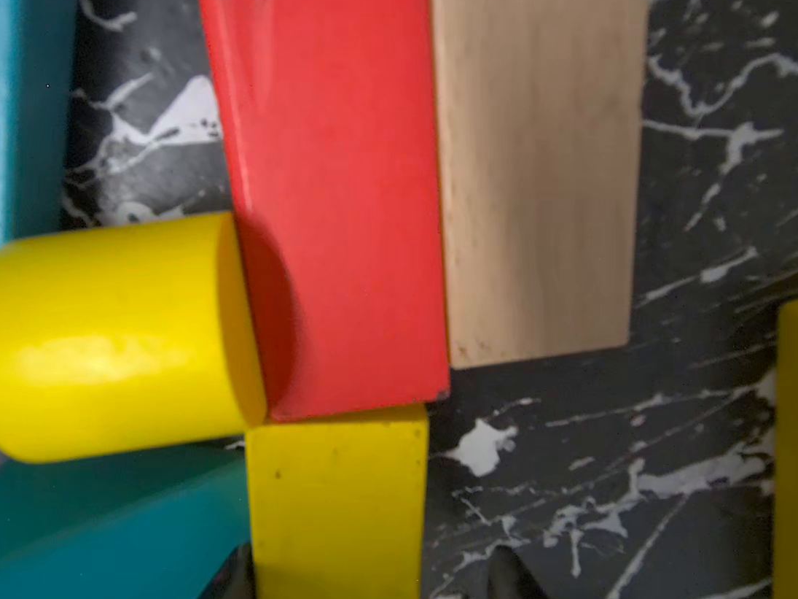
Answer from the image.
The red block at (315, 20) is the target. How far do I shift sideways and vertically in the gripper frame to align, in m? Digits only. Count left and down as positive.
[0.008, -0.089]
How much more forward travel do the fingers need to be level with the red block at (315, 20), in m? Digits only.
0.007
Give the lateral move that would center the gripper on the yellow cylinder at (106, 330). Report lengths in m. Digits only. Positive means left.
0.032
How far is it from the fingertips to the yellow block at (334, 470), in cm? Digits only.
2.9
